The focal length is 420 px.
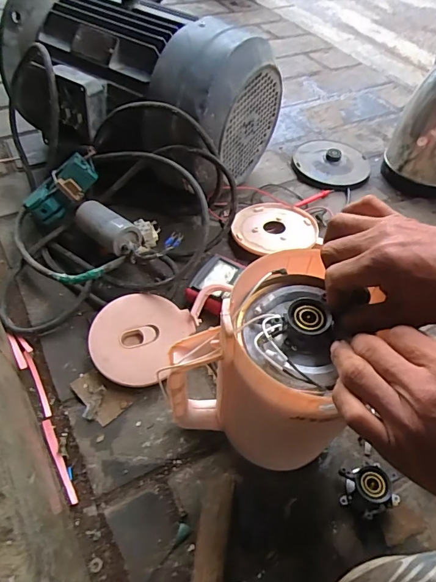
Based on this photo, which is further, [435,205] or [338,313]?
[435,205]

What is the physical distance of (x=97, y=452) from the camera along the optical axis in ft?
1.585

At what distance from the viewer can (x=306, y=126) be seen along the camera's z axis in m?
0.971

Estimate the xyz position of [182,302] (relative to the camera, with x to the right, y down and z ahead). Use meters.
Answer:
(-0.053, 0.018, 0.631)

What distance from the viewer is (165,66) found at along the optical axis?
2.012 feet

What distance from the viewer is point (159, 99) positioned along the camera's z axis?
1.958 feet

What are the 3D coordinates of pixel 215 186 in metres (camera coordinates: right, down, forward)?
(-0.004, -0.171, 0.696)

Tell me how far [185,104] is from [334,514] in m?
0.544

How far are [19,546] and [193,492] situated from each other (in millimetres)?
214

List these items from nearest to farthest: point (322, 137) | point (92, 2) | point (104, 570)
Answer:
point (104, 570), point (92, 2), point (322, 137)

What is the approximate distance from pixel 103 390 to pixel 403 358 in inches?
14.46

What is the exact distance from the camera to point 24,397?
0.508m

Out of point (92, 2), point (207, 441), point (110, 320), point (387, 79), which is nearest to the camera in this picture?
point (207, 441)

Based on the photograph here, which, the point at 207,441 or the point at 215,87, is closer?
the point at 207,441

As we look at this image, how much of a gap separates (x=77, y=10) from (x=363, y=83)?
0.778 meters

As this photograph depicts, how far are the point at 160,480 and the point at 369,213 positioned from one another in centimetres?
35.2

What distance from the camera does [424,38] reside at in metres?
1.927

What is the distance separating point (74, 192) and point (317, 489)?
1.715 feet

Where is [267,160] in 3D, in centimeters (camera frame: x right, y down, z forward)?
(10.1, -26.8, 87.3)

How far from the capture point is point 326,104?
1053 millimetres

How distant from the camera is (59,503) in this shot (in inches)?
17.48

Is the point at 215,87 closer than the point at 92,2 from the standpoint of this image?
Yes

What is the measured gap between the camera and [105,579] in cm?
41.0
